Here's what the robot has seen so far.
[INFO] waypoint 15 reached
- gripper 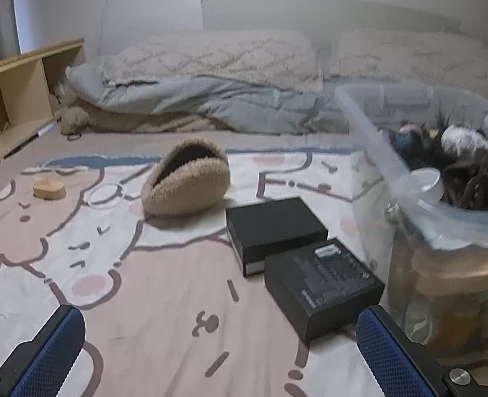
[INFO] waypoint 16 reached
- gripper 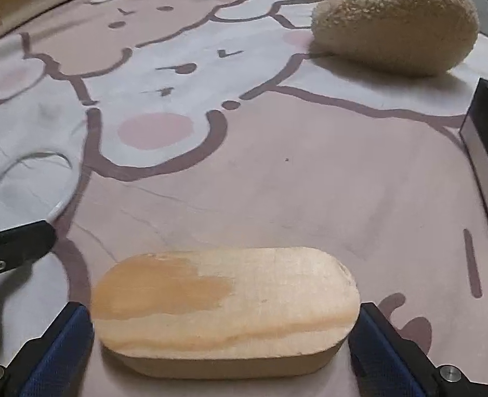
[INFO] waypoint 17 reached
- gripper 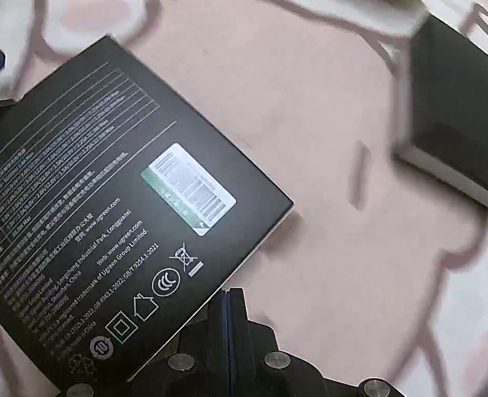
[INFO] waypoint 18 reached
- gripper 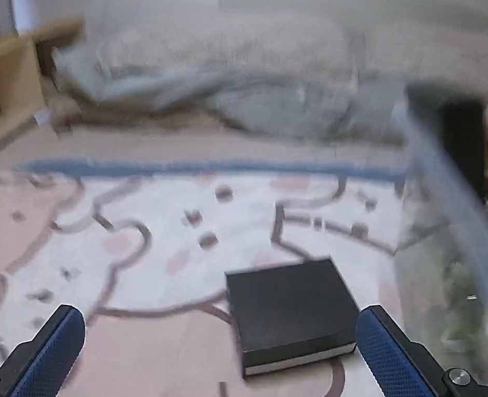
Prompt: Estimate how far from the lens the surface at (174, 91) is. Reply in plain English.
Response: The surface at (174, 91) sits about 724 mm away.

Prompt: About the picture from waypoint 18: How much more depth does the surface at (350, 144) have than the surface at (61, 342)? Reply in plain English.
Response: 620 mm.

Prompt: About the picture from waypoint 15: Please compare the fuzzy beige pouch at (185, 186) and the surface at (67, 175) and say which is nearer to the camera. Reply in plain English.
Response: the fuzzy beige pouch at (185, 186)

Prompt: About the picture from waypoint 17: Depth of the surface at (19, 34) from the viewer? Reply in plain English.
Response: 162 mm from the camera.

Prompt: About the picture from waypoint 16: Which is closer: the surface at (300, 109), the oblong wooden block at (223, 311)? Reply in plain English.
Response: That's the oblong wooden block at (223, 311).

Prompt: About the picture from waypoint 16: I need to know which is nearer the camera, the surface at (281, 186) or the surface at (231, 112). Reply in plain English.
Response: The surface at (281, 186), by the look of it.

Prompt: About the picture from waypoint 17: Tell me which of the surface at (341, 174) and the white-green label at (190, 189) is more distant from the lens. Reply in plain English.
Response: The surface at (341, 174) is farther.

